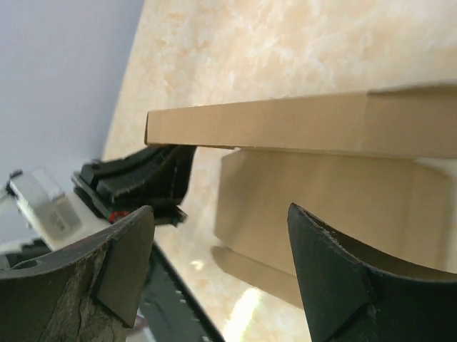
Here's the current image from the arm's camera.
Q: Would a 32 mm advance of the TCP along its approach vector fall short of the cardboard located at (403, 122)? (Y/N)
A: N
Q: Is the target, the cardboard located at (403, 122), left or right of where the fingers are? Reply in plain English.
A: Right, as far as I can tell.
